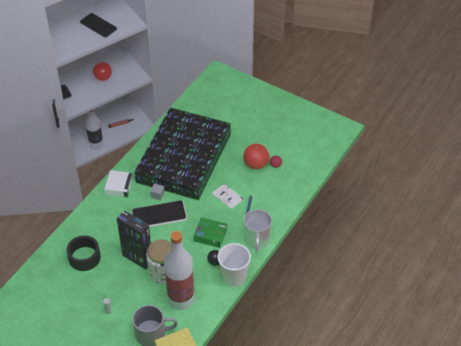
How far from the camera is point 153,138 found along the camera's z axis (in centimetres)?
298.6

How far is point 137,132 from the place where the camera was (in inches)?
158.03

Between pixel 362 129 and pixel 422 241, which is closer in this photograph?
pixel 362 129

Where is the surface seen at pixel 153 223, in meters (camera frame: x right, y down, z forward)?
(-0.229, 0.150, 2.831)

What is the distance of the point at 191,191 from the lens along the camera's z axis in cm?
287.2

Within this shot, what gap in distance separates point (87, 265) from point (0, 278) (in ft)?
3.179

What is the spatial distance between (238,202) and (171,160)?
24.5 cm

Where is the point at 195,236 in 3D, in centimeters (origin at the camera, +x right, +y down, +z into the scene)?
(-10.2, 18.7, 277.5)

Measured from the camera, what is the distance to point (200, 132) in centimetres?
299.9

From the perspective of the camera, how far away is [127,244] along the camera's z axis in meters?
2.690

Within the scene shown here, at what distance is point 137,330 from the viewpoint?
2.527 m

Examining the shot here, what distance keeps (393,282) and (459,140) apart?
79.2 cm

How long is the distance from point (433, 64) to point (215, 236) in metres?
1.928

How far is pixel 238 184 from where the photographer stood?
9.636 ft

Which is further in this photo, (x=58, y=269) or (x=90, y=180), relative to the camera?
(x=90, y=180)

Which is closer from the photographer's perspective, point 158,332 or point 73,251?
point 158,332

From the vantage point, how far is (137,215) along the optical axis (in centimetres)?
284.9

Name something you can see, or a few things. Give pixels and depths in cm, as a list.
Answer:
- box (134,238): 264.4 cm
- mug (150,324): 261.2 cm
